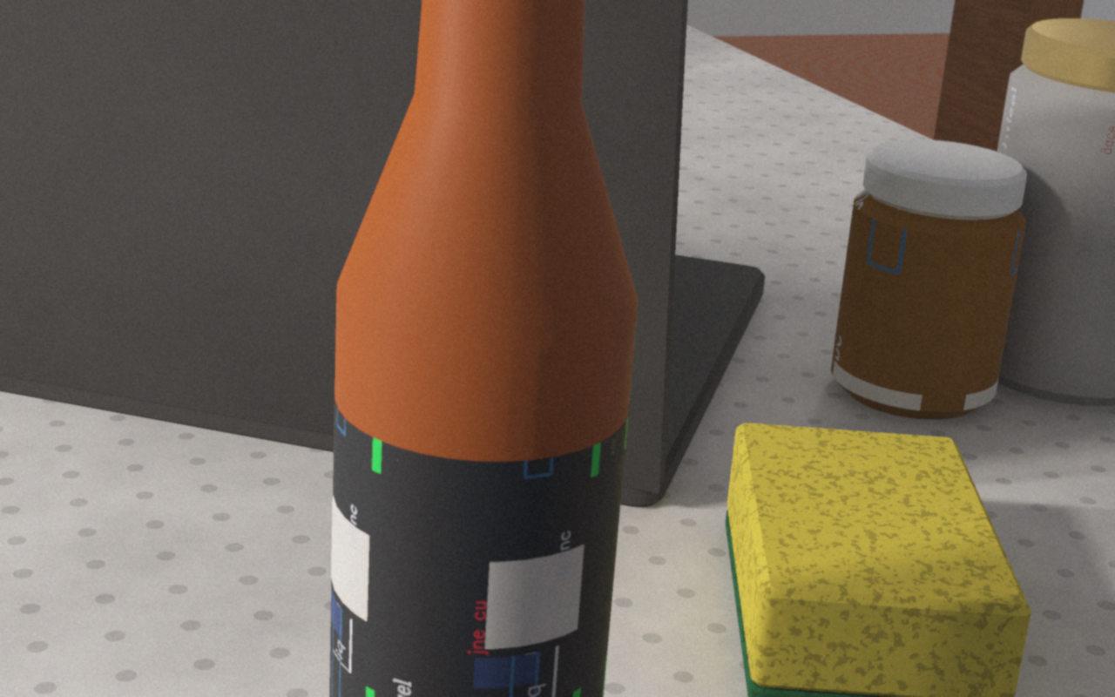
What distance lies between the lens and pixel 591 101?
1.554ft

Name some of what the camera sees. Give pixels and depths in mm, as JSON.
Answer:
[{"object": "jar", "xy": [929, 278], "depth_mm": 611}]

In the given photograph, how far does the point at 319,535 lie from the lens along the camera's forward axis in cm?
52.2

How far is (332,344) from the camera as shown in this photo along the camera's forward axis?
1.804 ft

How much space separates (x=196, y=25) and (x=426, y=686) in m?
0.243

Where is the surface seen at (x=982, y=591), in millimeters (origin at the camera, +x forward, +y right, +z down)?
(442, 112, 64)

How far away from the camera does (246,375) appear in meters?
0.568

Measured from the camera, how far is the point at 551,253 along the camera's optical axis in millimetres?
309

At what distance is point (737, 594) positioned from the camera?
0.495 metres

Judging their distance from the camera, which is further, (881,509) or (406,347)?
(881,509)

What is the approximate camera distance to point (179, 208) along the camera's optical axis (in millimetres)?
536

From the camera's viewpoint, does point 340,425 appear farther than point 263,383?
No

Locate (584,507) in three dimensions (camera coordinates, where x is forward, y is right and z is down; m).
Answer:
(0.328, 0.005, 0.031)

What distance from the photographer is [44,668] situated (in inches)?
17.50

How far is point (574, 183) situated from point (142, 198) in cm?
26.4

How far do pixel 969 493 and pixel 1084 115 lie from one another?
0.192 m

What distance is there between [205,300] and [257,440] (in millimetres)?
57

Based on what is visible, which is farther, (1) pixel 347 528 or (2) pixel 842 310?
(2) pixel 842 310
